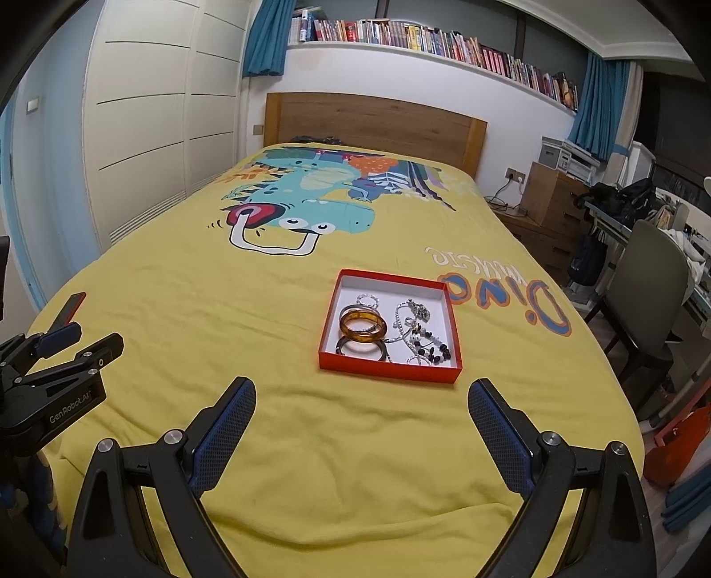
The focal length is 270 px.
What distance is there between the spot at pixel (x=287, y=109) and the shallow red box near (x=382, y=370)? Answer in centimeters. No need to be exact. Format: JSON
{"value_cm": 197}
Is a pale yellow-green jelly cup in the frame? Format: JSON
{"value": false}
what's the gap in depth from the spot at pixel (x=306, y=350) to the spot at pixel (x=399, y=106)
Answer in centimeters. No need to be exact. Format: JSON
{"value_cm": 108}
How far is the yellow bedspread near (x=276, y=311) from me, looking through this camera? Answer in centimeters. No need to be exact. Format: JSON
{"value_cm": 45}
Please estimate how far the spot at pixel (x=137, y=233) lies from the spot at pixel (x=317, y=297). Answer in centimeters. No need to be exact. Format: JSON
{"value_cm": 72}
